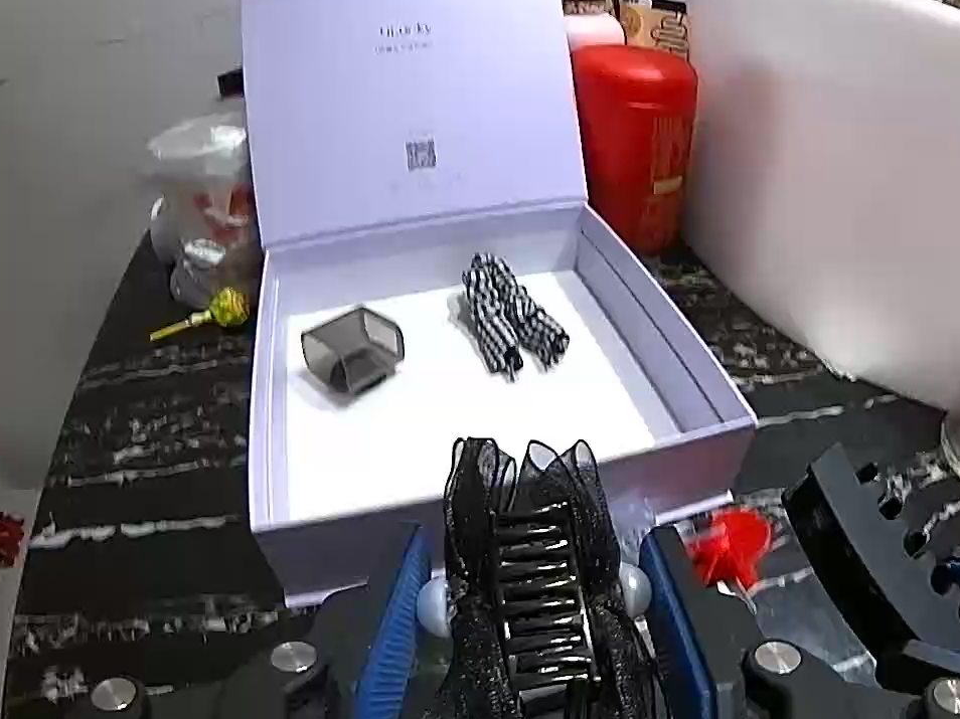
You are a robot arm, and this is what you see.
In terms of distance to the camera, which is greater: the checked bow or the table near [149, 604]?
The checked bow.
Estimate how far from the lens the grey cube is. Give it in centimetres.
33 centimetres.
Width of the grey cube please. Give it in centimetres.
6 centimetres.
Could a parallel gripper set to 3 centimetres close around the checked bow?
No.
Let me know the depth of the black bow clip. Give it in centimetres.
10 centimetres.
